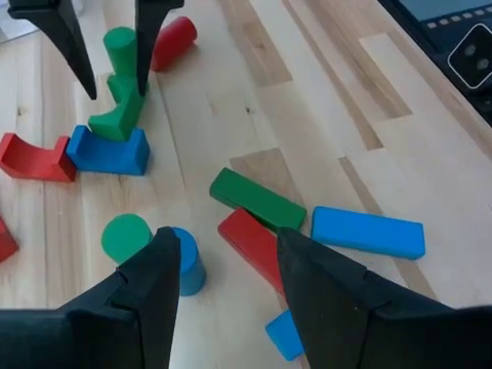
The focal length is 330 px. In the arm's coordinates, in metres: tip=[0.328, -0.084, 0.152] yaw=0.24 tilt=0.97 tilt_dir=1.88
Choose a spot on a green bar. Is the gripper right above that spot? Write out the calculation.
Green bar: pixel (237, 191)
Where the gripper would land: (233, 336)
Offset right in the picture ≈ 0.008 m
Offset up in the picture ≈ 0.102 m
Picture right, in the arm's axes = (cos(yaw), sin(yaw)) = (cos(0.24), sin(0.24)) = (0.971, 0.238)
Picture up, in the arm's axes = (-sin(yaw), cos(yaw)) = (-0.238, 0.971)
Move = offset right · picture right + offset up · picture up = 0.008 · (0.971, 0.238) + 0.102 · (-0.238, 0.971) = (-0.017, 0.101) m
Goal = tip + move = (0.328, -0.084) + (-0.017, 0.101) = (0.311, 0.017) m
Length of the move = √((-0.017)² + 0.101²) = 0.102 m
Lined up (within 0.02 m)? 0.102 ≥ 0.02, so no
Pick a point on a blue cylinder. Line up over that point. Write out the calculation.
Blue cylinder: pixel (193, 272)
Where the gripper would land: (233, 336)
Offset right in the picture ≈ -0.022 m
Offset up in the picture ≈ 0.026 m
Picture right, in the arm's axes = (cos(yaw), sin(yaw)) = (cos(0.24), sin(0.24)) = (0.971, 0.238)
Picture up, in the arm's axes = (-sin(yaw), cos(yaw)) = (-0.238, 0.971)
Move = offset right · picture right + offset up · picture up = -0.022 · (0.971, 0.238) + 0.026 · (-0.238, 0.971) = (-0.028, 0.020) m
Goal = tip + move = (0.328, -0.084) + (-0.028, 0.020) = (0.300, -0.064) m
Length of the move = √((-0.028)² + 0.020²) = 0.034 m
Lined up before the move (within 0.02 m)? 0.034 ≥ 0.02, so no
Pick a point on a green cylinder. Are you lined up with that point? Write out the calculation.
Green cylinder: pixel (120, 42)
Where the gripper would land: (233, 336)
Offset right in the picture ≈ -0.084 m
Offset up in the picture ≈ 0.223 m
Picture right, in the arm's axes = (cos(yaw), sin(yaw)) = (cos(0.24), sin(0.24)) = (0.971, 0.238)
Picture up, in the arm's axes = (-sin(yaw), cos(yaw)) = (-0.238, 0.971)
Move = offset right · picture right + offset up · picture up = -0.084 · (0.971, 0.238) + 0.223 · (-0.238, 0.971) = (-0.135, 0.197) m
Goal = tip + move = (0.328, -0.084) + (-0.135, 0.197) = (0.193, 0.113) m
Length of the move = √((-0.135)² + 0.197²) = 0.239 m
Lined up (within 0.02 m)? 0.239 ≥ 0.02, so no
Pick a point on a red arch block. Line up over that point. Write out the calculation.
Red arch block: pixel (29, 162)
Where the gripper would land: (233, 336)
Offset right in the picture ≈ -0.173 m
Offset up in the picture ≈ 0.140 m
Picture right, in the arm's axes = (cos(yaw), sin(yaw)) = (cos(0.24), sin(0.24)) = (0.971, 0.238)
Picture up, in the arm's axes = (-sin(yaw), cos(yaw)) = (-0.238, 0.971)
Move = offset right · picture right + offset up · picture up = -0.173 · (0.971, 0.238) + 0.140 · (-0.238, 0.971) = (-0.201, 0.095) m
Goal = tip + move = (0.328, -0.084) + (-0.201, 0.095) = (0.127, 0.011) m
Length of the move = √((-0.201)² + 0.095²) = 0.222 m
Lined up before the move (within 0.02 m)? 0.222 ≥ 0.02, so no
